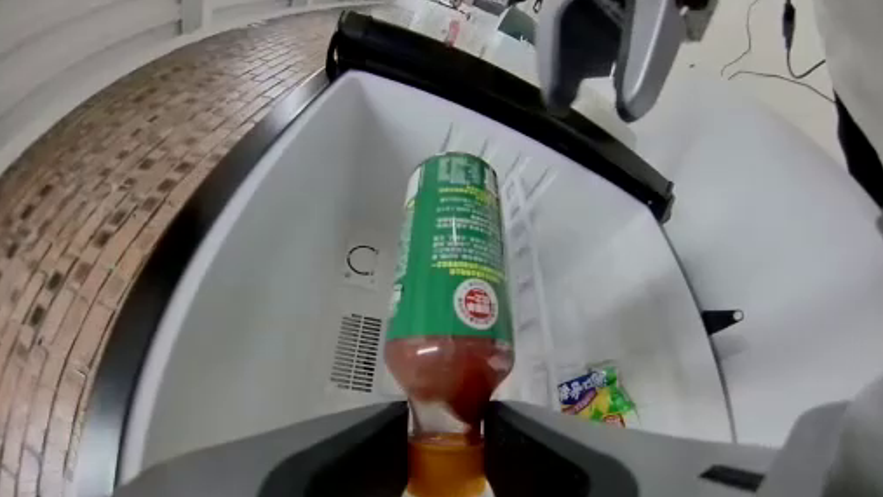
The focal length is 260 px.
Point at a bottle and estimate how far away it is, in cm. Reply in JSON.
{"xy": [450, 347], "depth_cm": 10.0}
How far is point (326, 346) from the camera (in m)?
0.273
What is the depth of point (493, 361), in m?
0.103
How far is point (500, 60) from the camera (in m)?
1.180
